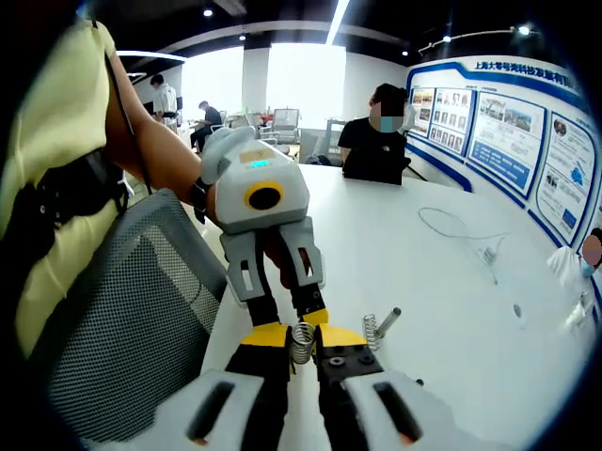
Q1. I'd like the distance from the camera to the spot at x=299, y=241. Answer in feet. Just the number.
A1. 0.6

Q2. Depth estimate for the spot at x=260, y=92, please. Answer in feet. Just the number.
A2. 11.7

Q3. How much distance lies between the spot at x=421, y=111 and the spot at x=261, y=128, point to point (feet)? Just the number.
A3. 10.2

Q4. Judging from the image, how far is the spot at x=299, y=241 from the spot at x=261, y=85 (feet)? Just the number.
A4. 15.6

